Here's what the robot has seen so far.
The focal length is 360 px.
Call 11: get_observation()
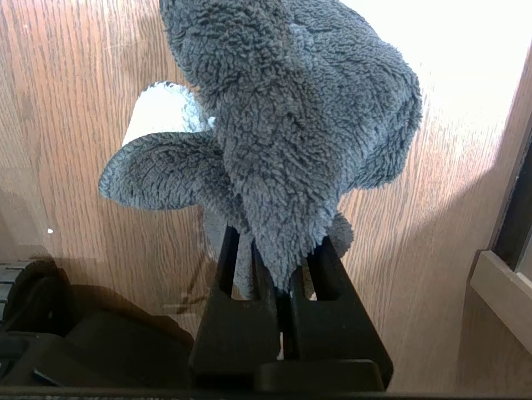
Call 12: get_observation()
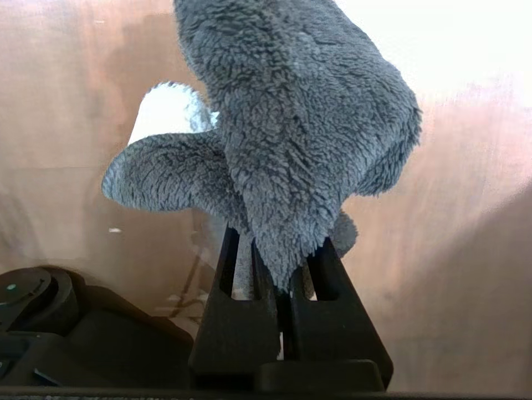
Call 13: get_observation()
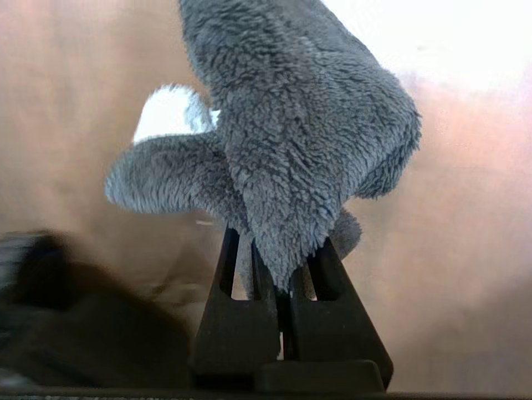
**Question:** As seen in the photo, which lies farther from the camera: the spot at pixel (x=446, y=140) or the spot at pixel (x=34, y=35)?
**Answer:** the spot at pixel (x=446, y=140)

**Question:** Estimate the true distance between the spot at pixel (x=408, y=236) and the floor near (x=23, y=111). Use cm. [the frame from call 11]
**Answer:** 53.2 cm

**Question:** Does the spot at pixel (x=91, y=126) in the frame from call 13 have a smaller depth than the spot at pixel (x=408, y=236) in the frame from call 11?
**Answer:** yep

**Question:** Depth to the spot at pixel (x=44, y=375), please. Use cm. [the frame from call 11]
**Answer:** 31.1 cm

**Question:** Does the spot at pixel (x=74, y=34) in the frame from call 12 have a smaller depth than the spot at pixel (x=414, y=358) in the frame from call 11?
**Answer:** yep

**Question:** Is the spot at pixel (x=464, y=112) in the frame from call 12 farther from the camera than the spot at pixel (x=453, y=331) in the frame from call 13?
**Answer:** nope

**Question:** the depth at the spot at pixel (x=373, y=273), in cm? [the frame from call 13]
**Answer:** 53.5 cm

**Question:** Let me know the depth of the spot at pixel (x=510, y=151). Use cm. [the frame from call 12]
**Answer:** 47.7 cm

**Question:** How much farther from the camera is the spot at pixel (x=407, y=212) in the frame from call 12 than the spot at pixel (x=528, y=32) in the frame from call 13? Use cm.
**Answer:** 9.4 cm

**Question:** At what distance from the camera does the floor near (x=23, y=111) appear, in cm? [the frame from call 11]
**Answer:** 41.3 cm

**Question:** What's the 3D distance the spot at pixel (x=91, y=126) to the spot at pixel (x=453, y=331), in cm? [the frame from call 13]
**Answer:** 62.5 cm

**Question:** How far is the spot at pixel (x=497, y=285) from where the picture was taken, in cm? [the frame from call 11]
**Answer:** 49.7 cm

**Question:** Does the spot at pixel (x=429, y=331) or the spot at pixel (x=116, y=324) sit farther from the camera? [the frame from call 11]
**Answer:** the spot at pixel (x=429, y=331)

